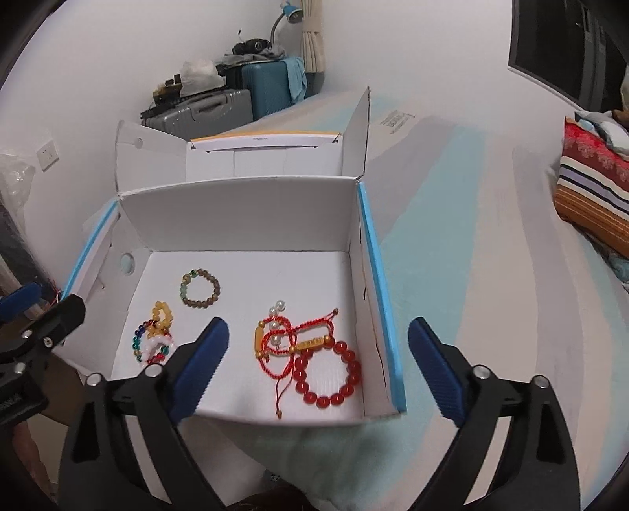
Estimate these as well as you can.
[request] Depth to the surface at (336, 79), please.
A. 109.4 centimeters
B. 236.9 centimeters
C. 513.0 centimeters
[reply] A
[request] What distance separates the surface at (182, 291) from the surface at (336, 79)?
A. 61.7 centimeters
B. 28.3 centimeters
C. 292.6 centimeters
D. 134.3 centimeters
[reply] D
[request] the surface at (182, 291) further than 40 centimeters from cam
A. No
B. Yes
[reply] A
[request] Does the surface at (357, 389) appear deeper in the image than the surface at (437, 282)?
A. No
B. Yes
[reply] A
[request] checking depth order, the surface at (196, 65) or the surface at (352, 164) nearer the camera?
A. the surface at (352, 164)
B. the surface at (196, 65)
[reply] A
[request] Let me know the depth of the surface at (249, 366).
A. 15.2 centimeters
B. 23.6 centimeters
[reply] B
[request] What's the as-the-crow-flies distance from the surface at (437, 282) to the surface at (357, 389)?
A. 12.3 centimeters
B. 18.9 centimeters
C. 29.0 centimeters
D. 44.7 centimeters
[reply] B
